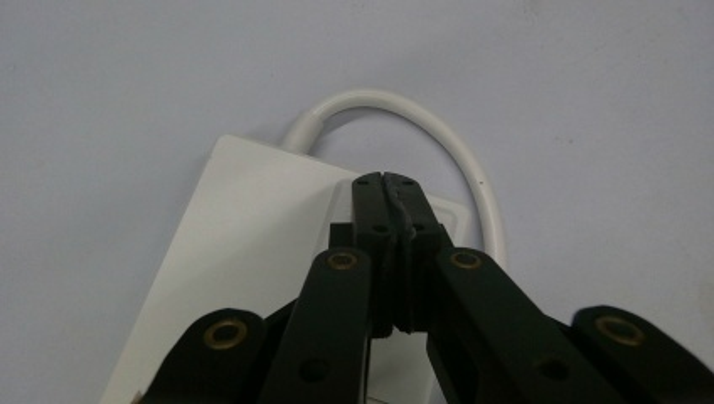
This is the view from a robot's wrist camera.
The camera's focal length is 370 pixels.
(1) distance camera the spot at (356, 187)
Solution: 10.2 cm.
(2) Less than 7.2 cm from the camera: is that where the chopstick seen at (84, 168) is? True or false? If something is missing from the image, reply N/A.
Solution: N/A
